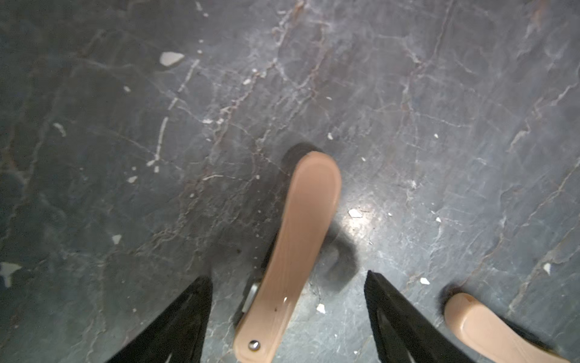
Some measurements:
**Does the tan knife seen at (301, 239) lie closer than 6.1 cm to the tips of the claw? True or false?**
true

